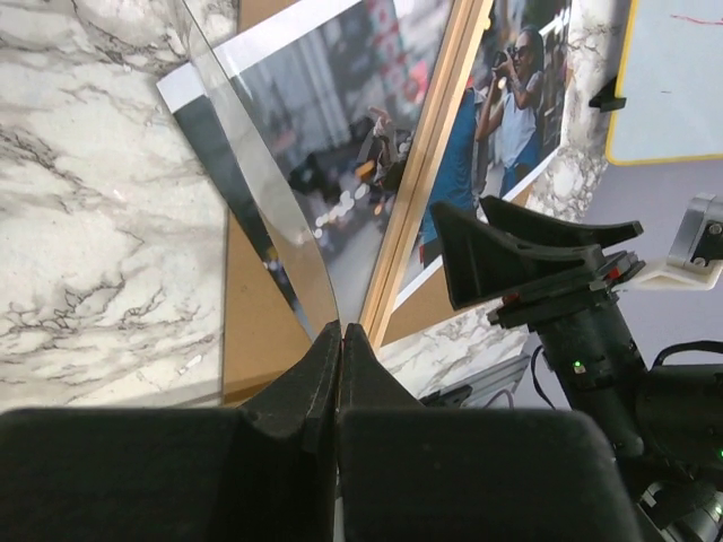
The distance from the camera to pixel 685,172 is 66.0 cm.
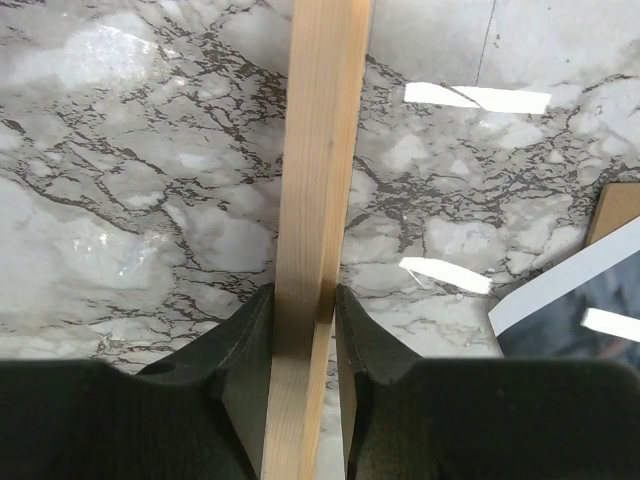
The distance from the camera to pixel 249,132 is 12.9 cm.
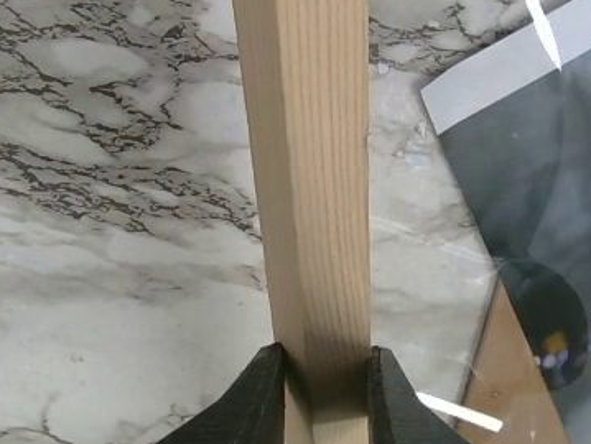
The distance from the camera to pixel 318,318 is 12.5 cm.
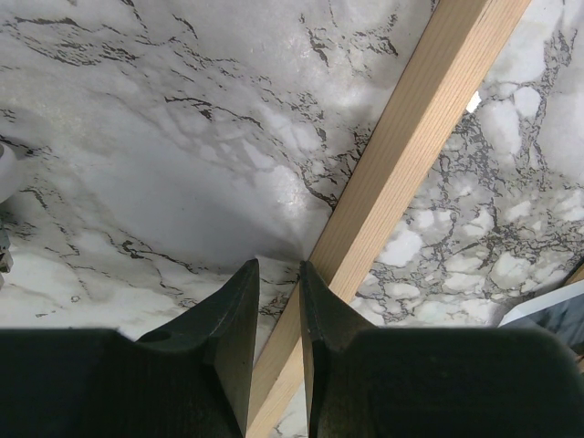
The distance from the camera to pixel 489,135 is 15.1 cm.
